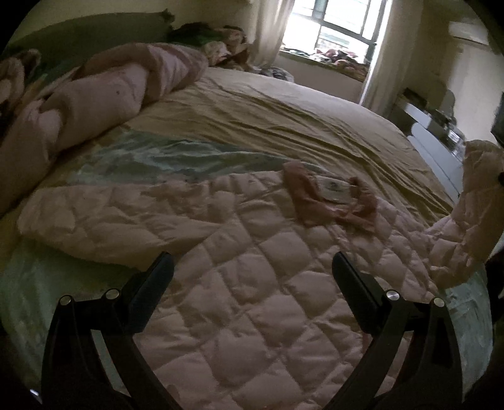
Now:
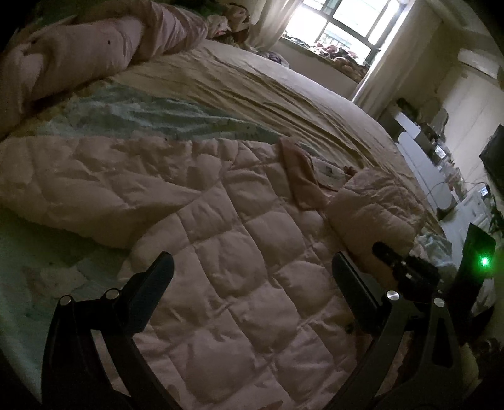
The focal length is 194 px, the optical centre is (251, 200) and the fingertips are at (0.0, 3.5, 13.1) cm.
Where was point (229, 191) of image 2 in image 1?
[243, 220]
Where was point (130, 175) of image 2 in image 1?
[161, 217]
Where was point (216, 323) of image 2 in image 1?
[236, 324]
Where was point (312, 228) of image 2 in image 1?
[317, 241]
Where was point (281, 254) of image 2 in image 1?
[289, 267]
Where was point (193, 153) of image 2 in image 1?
[211, 191]
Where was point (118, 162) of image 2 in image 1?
[149, 206]
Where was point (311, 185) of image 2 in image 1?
[315, 204]
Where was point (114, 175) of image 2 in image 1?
[147, 218]
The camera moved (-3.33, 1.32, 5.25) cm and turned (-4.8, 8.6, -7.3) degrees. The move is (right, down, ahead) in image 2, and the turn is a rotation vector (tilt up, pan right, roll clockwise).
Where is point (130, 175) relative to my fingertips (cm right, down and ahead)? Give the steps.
Same point in image 1: (161, 217)
Lens distortion: too large to triangulate
Depth ≈ 20.1 cm
Right of the camera ≈ -14.7 cm
Down from the camera ≈ -3.0 cm
Offset = (right, down, depth) - fingertips = (-14.7, -3.0, 20.1) - (0.0, 3.5, 13.1) = (-14.7, -6.5, 7.0) cm
Is that point where the fingertips would close? no
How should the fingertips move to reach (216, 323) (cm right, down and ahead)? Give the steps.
Same point in image 1: (236, 324)
Lens distortion: large, but it has little effect on this depth
With the camera's turn undone = (236, 324) rotated by (4.8, -8.6, 7.3) degrees = (193, 301)
Shift in x = 193 - 216 = -23 px
Pixels from centre = 193 - 251 = -58 px
Depth = (focal length × move right - pixels from centre × move ahead) / shift = (194 × (-3.33) - (-58) × 5.25) / (-23) = (-646.02 - (-304.5)) / (-23) = -341.52 / (-23) = 14.8 cm
Right of the camera ≈ -3.2 cm
Down from the camera ≈ 11.1 cm
Offset = (right, down, depth) - fingertips = (-3.2, 11.1, 14.8) - (0.0, 3.5, 13.1) = (-3.2, 7.6, 1.7) cm
Is that point where the fingertips would close? no
